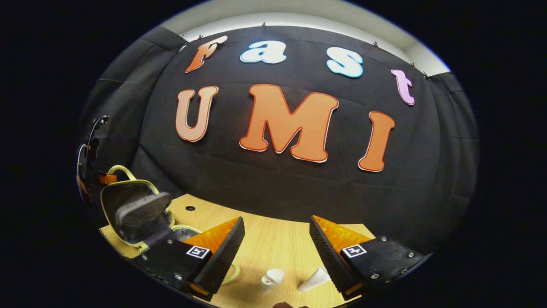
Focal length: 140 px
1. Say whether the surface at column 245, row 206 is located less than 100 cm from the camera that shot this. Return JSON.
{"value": true}
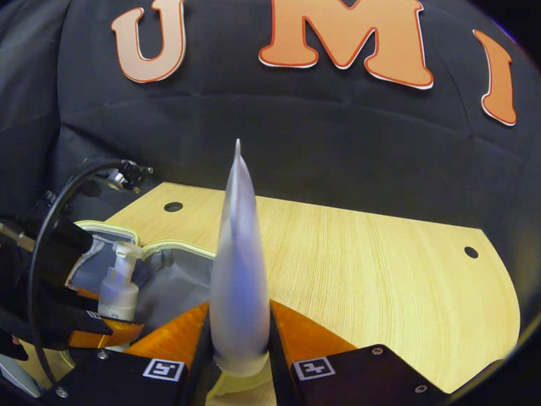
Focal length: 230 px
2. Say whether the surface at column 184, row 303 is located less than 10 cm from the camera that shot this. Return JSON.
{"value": false}
